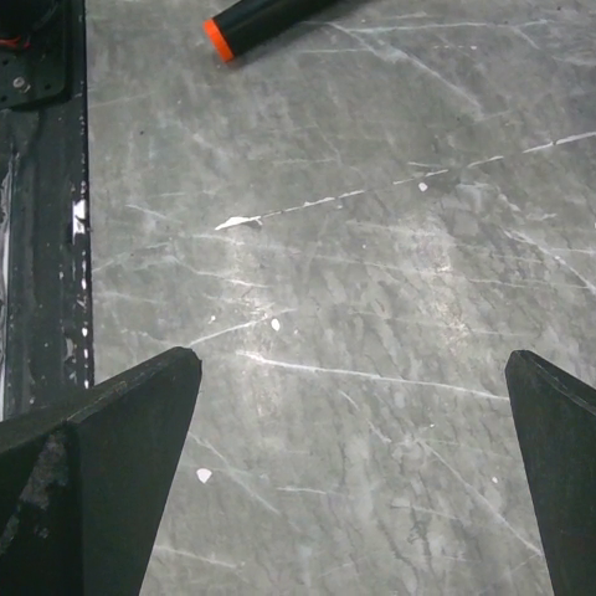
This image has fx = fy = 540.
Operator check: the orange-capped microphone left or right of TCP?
left
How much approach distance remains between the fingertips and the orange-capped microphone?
about 35.1 cm
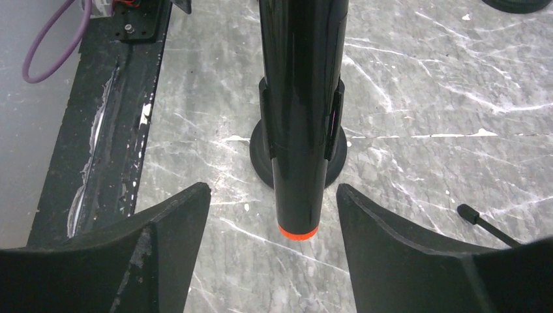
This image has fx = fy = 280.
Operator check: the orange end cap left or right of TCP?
right
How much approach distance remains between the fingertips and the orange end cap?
about 0.5 cm
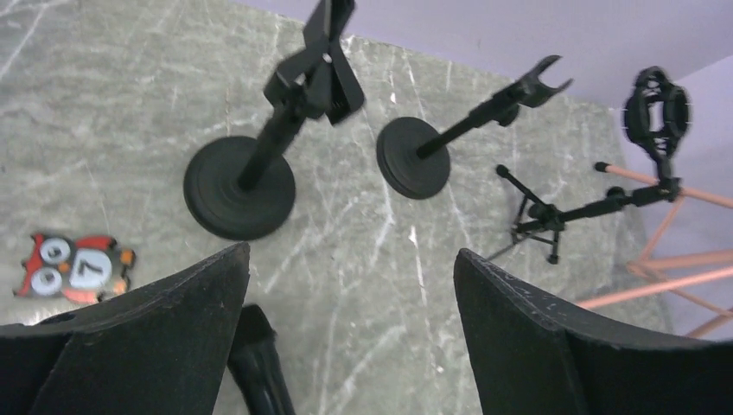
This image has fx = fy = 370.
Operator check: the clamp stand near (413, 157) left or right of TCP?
right
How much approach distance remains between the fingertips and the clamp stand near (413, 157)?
about 27.9 cm
